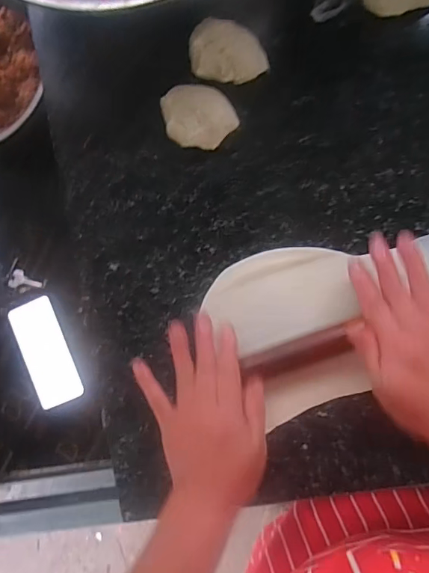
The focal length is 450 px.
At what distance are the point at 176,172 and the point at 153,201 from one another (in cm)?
3.8

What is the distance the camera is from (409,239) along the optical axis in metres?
0.391

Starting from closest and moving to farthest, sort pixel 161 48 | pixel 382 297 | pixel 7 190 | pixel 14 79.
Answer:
1. pixel 382 297
2. pixel 161 48
3. pixel 14 79
4. pixel 7 190

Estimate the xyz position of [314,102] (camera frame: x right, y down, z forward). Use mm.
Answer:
(96, -177, 435)

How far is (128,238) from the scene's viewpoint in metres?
0.466

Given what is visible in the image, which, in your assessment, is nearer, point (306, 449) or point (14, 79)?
point (306, 449)

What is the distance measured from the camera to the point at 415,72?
1.403 feet

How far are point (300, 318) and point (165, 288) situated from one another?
0.138 metres

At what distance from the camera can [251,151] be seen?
17.46 inches

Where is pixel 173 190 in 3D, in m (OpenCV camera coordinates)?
(-0.041, -0.097, 0.460)

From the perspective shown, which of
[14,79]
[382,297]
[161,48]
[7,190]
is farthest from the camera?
[7,190]

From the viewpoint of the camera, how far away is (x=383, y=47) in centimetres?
43.2

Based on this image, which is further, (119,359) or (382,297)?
(119,359)

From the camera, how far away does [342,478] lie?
43.2cm

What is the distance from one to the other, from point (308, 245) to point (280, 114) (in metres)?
0.129

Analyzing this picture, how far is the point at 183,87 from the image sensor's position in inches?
16.46

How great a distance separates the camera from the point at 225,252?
17.76 inches

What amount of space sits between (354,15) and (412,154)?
14.3 centimetres

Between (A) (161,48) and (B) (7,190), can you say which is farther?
(B) (7,190)

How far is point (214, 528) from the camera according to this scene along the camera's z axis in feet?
1.182

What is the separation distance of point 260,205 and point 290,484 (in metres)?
0.272

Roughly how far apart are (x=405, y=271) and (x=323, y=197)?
10.4 cm

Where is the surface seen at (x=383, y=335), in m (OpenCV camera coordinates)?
(0.143, 0.041, 0.383)
